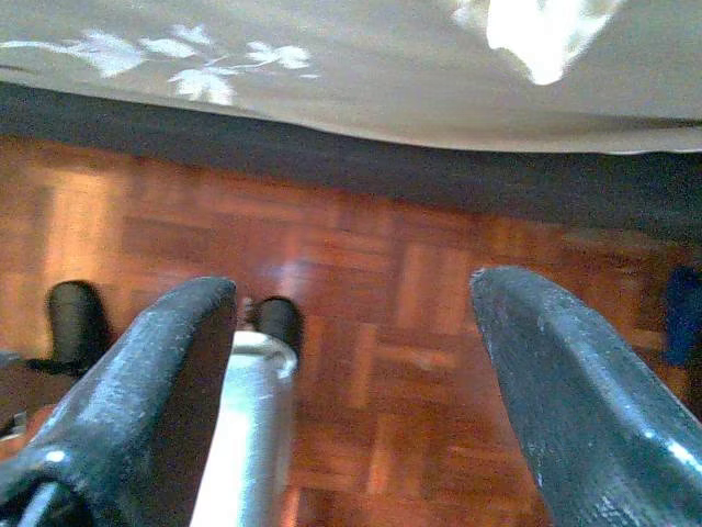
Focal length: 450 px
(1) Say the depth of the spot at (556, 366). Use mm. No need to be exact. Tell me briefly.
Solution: Depth: 67 millimetres.
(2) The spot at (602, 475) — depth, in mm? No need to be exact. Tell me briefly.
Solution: Close to 59 millimetres.
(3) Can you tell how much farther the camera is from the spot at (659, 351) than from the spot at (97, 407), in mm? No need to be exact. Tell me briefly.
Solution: 689 millimetres more distance.
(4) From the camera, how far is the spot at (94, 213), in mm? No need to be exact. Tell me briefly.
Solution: I'd estimate 660 millimetres.
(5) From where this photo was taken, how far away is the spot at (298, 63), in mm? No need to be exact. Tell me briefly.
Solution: Estimated at 299 millimetres.
